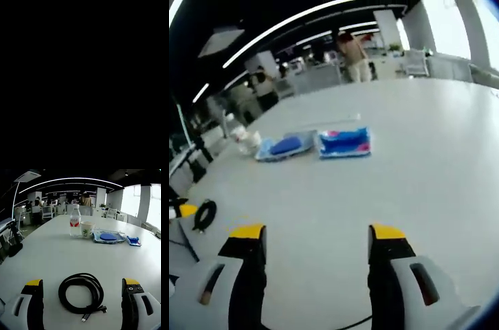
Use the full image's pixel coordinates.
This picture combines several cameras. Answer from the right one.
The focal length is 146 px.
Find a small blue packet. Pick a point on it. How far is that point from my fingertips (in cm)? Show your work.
Where the fingertips would meet: at (326, 220), depth ≈ 12.8 cm
Small blue packet: at (343, 142), depth ≈ 35.5 cm
Forward = object depth − fingertip depth = 35.5 − 12.8 = 22.7 cm
Right of the fingertips ≈ 6.3 cm
Down from the fingertips ≈ -10.1 cm
Total distance = √(forward² + right² + down²) = √(22.7² + 6.3² + (-10.1)²) = 25.6 cm
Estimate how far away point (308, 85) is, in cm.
112.8
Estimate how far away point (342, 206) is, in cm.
24.0
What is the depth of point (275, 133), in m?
0.61
